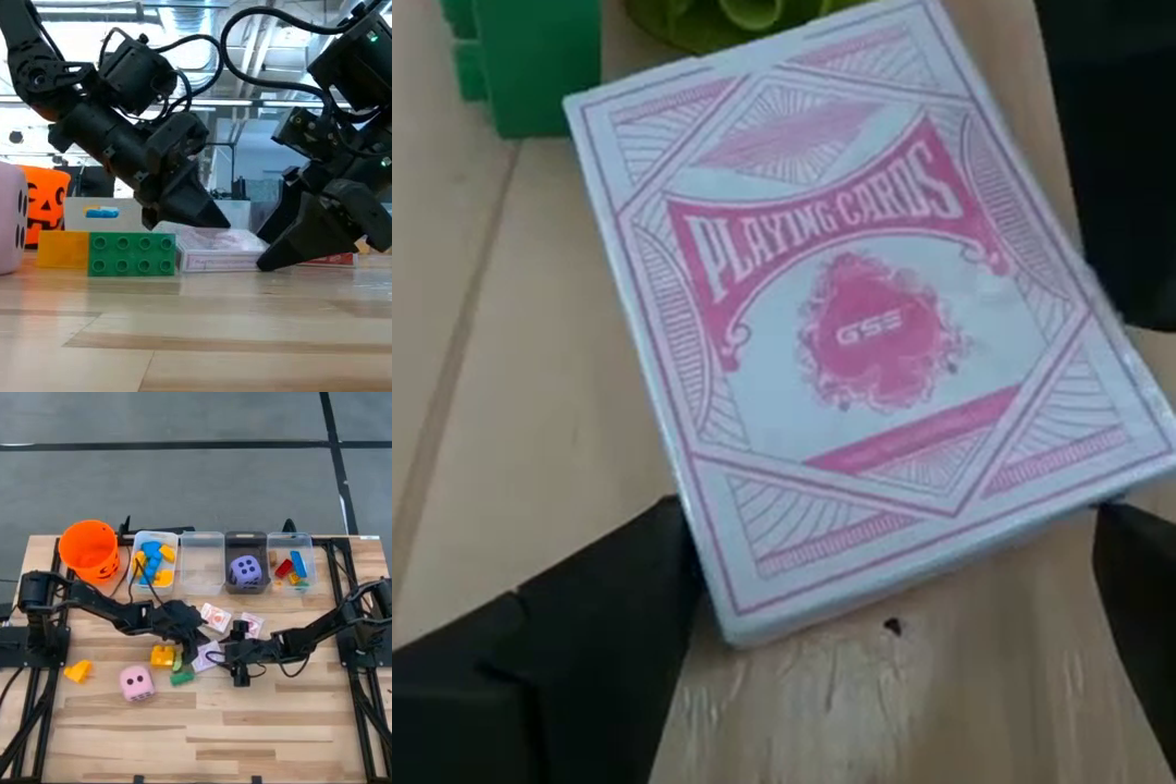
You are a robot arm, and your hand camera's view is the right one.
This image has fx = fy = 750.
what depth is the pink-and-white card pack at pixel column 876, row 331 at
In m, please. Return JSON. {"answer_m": 0.109}
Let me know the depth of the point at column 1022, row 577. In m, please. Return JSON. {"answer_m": 0.123}
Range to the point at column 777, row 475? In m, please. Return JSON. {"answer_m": 0.102}
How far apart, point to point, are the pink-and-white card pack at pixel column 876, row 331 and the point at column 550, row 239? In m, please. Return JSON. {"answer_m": 0.063}
